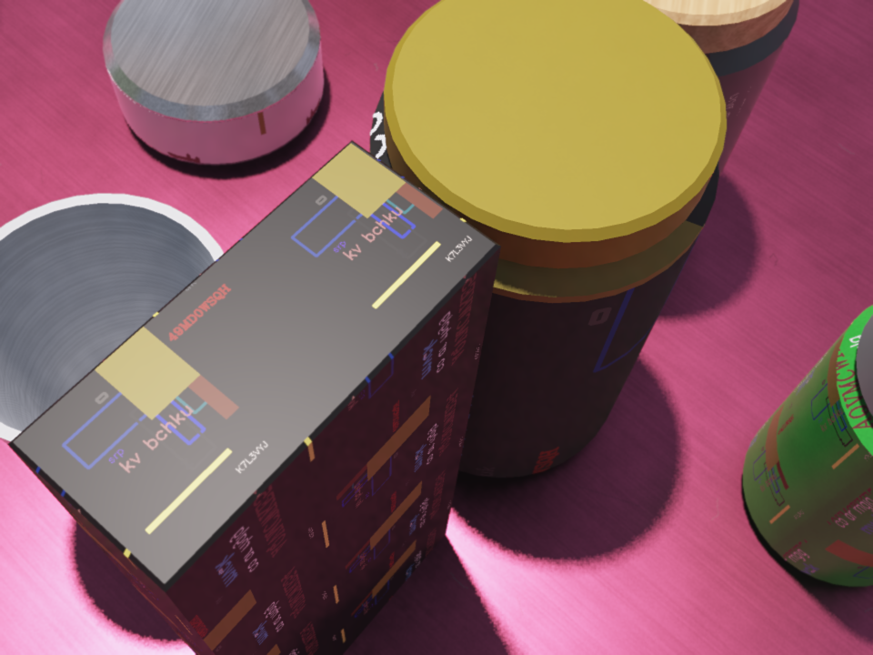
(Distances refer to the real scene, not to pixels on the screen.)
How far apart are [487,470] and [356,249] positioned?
0.573ft

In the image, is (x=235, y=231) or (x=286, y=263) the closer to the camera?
(x=286, y=263)

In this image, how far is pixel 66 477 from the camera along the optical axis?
0.157m

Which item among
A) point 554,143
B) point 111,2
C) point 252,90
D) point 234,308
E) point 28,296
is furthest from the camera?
point 111,2

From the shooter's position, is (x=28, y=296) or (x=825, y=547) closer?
(x=28, y=296)

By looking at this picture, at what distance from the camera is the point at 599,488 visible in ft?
1.150

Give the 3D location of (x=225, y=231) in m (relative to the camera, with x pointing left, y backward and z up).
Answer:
(0.082, -0.393, 0.037)

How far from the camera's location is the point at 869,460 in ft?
0.879

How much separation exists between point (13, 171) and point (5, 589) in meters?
0.168

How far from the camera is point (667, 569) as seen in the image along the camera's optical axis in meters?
0.338

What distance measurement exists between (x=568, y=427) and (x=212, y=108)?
0.593ft

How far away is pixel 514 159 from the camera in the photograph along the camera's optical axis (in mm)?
228

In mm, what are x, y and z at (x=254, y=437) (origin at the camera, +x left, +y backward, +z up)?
(29, -161, -18)

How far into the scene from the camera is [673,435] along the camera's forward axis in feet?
1.185

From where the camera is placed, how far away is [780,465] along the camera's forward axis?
0.314 metres

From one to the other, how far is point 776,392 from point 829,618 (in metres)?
0.082

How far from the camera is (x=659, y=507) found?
1.142 ft
